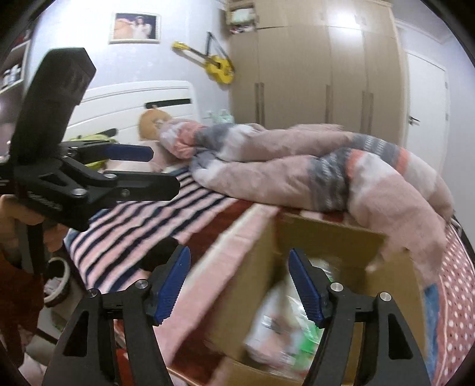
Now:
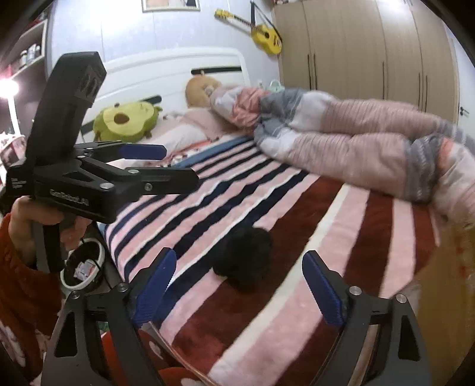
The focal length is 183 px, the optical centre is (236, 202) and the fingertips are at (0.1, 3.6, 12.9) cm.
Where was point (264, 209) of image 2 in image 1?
[184, 227]
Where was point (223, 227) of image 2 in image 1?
[153, 241]
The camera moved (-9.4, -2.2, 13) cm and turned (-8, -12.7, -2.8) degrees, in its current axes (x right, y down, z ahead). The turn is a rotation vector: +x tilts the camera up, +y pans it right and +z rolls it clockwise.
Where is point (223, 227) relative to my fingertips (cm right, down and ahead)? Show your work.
Match in image 1: (153, 241)
Lens distortion: too large to triangulate
Depth ~ 36.4 cm
Right of the camera = (x - centre x) * depth / focal length = (223 - 236) * 36.4 / 183 = -2.6 cm
Down from the camera = (y - centre y) * depth / focal length = (227 - 202) * 36.4 / 183 = 5.0 cm
From the fingertips = (right, down, depth) - fingertips = (-2.6, 5.0, 36.4) - (0.1, 3.6, 12.9) = (-2.7, 1.4, 23.5) cm
Between the fingers? no
